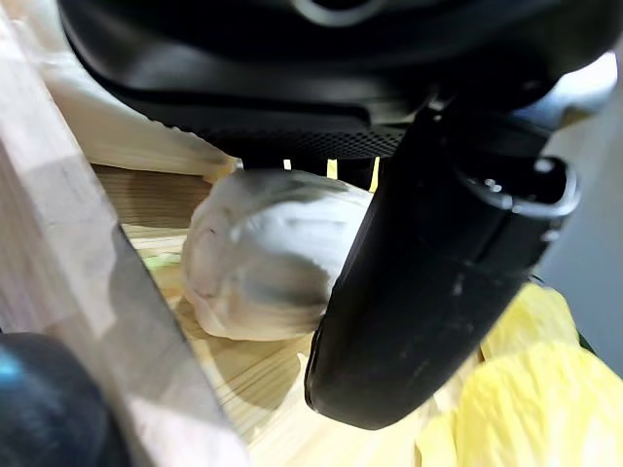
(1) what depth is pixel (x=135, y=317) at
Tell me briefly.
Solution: About 0.064 m.
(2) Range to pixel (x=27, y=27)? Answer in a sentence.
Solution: It's about 0.089 m away.
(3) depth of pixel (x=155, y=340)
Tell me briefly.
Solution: Around 0.065 m.
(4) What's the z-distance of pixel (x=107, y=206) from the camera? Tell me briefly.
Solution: 0.075 m or so.
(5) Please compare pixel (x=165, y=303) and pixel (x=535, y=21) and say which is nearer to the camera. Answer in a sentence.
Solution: It looks like pixel (x=535, y=21) is nearer.
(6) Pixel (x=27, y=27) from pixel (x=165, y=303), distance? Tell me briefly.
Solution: roughly 0.103 m
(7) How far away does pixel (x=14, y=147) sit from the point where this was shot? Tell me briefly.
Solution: Roughly 0.070 m from the viewpoint.
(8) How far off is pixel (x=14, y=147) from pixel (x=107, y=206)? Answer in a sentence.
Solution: I get 0.025 m.
